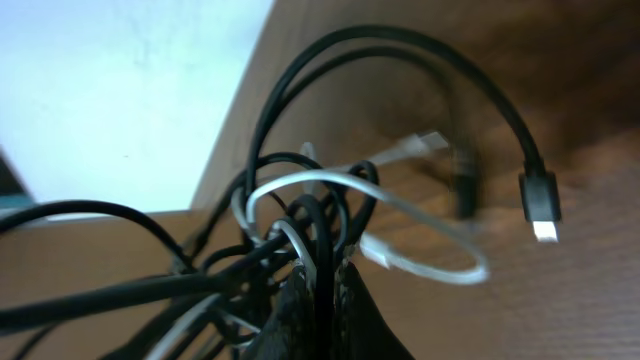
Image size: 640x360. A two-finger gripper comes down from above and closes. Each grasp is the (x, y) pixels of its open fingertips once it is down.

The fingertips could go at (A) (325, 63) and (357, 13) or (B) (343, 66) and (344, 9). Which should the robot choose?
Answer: B

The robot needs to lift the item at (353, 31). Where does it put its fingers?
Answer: [[340, 21], [341, 57]]

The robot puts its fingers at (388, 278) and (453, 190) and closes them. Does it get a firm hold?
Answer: Yes

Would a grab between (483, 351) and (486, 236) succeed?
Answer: No

